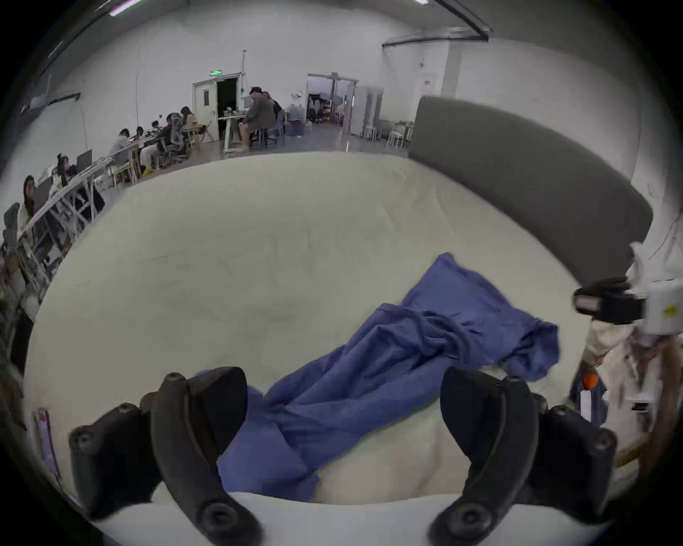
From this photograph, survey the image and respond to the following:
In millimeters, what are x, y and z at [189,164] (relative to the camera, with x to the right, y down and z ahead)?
(-2870, -2066, 2752)

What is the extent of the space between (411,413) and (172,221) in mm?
697

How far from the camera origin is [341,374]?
208 millimetres

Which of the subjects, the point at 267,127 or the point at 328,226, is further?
the point at 267,127

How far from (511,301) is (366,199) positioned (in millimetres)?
487

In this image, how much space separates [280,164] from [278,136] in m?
4.173

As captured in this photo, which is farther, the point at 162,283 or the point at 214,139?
the point at 214,139

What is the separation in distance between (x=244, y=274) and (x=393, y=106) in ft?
28.030

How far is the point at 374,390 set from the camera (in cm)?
20.7

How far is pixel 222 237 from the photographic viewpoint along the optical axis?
1.319ft

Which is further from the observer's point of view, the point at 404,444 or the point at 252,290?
the point at 252,290

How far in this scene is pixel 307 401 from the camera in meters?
0.190

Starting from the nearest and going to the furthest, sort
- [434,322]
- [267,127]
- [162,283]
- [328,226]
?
1. [434,322]
2. [162,283]
3. [328,226]
4. [267,127]

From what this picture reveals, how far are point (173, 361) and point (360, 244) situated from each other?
0.400 m

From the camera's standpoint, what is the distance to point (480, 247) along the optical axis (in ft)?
1.587

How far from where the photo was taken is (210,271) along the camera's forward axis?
326mm

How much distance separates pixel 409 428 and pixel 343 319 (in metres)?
0.172

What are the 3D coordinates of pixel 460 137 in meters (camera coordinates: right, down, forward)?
(0.655, -0.756, 0.831)

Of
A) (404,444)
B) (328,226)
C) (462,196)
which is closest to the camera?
(404,444)

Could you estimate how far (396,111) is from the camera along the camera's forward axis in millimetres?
5893

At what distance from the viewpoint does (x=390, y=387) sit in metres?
0.204

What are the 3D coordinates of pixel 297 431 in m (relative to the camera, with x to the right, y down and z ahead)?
(-0.047, 0.166, 0.167)

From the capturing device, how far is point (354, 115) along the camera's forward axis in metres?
5.438
